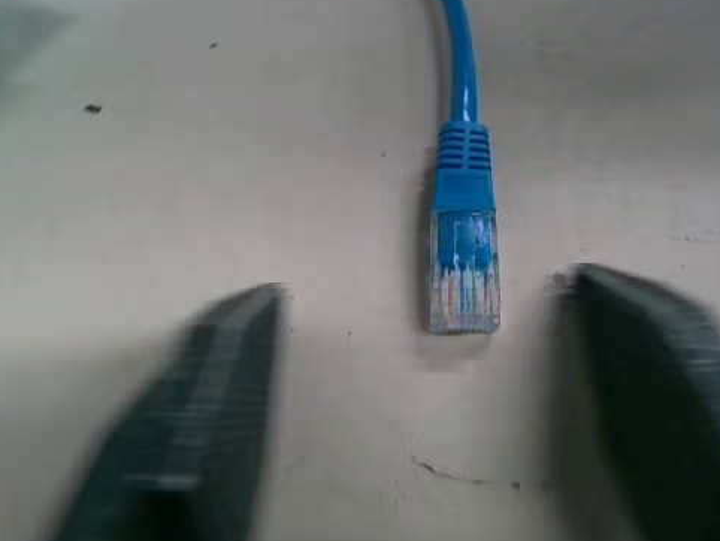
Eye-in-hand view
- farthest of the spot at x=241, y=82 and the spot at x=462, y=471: the spot at x=241, y=82
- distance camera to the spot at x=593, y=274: 10.0 cm
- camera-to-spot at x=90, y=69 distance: 14.0 cm
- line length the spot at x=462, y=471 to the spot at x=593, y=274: 4.0 cm
